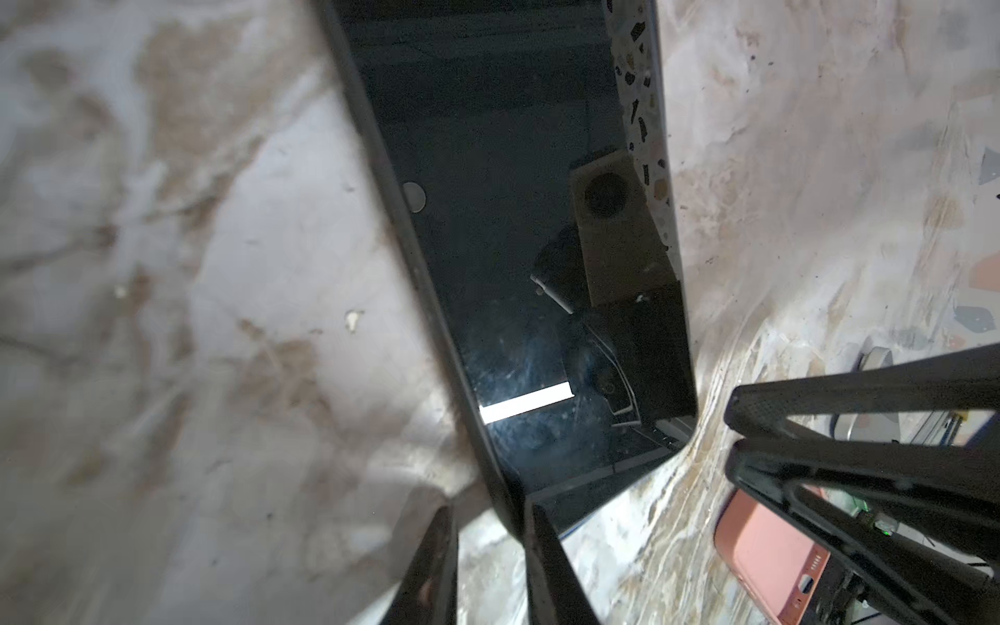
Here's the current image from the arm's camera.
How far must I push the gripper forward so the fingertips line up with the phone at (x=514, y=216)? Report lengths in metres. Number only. 0.027
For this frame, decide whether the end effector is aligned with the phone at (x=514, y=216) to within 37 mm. No.
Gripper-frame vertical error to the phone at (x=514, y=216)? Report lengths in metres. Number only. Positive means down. -0.072
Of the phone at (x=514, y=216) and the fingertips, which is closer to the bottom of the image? The fingertips.
